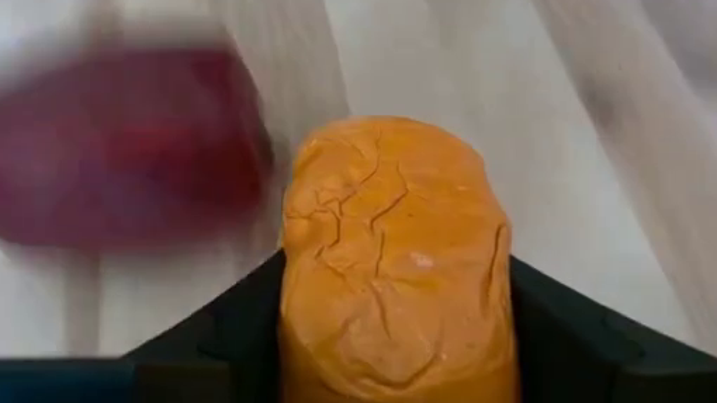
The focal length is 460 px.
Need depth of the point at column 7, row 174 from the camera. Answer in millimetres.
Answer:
106 millimetres
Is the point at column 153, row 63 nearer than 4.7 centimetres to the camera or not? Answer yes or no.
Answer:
no
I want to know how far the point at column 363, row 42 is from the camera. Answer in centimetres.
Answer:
18.9 centimetres
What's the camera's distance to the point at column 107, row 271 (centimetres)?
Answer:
14.7 centimetres
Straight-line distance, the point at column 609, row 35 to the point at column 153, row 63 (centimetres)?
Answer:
17.6 centimetres
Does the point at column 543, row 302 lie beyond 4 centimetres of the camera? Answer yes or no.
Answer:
yes
